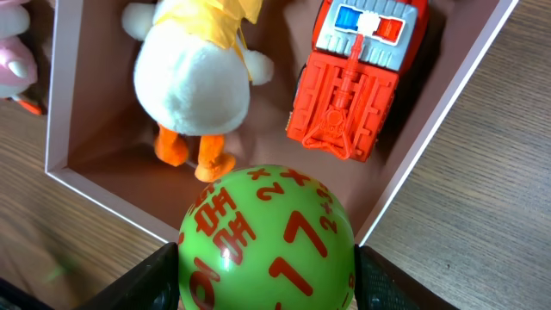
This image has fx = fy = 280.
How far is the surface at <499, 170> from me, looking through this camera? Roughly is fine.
About 19 cm

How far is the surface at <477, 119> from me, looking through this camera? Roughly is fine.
About 18 cm

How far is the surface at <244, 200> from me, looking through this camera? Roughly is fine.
About 9 cm

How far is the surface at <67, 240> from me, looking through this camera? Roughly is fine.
About 33 cm

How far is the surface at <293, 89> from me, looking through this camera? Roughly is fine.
About 21 cm

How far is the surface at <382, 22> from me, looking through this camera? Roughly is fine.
About 12 cm

